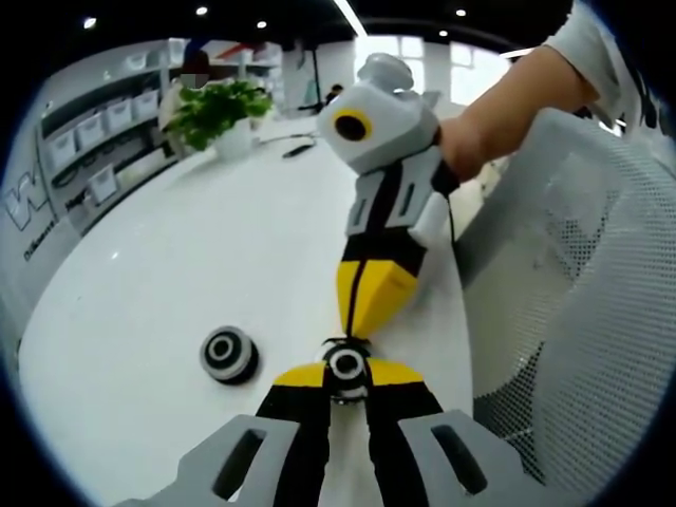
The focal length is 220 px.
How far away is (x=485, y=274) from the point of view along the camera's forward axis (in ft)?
0.636

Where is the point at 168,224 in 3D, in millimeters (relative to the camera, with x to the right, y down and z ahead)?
(-327, -66, 324)

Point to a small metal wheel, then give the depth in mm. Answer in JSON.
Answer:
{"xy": [348, 362], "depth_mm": 122}

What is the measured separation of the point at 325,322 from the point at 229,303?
0.092 meters

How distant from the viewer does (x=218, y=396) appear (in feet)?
0.389

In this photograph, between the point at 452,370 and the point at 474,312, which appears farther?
the point at 474,312

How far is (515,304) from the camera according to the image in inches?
5.80

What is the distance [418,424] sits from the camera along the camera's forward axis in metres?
0.054

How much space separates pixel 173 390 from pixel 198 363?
3.4 cm

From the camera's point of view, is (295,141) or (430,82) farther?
(430,82)

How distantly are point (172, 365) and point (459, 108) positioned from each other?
5058mm

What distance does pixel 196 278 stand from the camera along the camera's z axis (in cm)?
21.0

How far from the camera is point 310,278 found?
202 mm

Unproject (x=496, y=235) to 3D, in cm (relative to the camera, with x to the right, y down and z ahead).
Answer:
(15.1, -2.4, 18.3)

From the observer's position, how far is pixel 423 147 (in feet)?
0.430

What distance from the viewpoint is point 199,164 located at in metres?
0.689

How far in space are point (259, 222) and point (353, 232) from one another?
0.180 meters

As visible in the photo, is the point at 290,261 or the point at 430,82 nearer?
the point at 290,261
